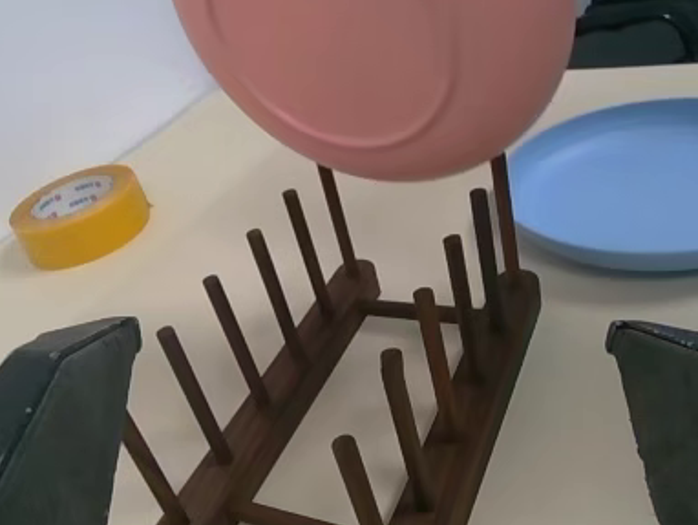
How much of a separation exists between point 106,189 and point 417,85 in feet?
1.274

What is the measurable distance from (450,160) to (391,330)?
0.434ft

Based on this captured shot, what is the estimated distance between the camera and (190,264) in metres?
0.512

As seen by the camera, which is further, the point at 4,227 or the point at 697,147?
the point at 4,227

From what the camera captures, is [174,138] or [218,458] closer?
[218,458]

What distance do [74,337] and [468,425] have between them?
23.3cm

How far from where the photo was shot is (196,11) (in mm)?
280

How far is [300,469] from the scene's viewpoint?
322 mm

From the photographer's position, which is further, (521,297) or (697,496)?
(521,297)

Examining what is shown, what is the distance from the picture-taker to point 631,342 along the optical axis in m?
0.103

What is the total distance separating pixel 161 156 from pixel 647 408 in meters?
0.657

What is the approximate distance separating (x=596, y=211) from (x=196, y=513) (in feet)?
0.960

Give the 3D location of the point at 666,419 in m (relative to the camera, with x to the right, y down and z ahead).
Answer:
(0.040, 0.020, 0.092)

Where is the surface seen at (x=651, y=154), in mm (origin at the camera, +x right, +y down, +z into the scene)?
(196, -70, 480)

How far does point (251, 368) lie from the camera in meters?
0.344

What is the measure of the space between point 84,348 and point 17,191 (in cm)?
63.6

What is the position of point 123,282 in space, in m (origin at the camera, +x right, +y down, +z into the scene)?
(-0.162, 0.015, 0.513)

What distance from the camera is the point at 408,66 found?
0.258 metres

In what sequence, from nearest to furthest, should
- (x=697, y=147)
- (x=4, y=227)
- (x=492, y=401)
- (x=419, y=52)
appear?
1. (x=419, y=52)
2. (x=492, y=401)
3. (x=697, y=147)
4. (x=4, y=227)

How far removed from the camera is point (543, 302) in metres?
0.386

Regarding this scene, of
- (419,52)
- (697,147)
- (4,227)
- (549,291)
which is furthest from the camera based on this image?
(4,227)

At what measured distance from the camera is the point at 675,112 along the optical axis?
1.635 feet

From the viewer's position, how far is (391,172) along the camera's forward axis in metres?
0.314
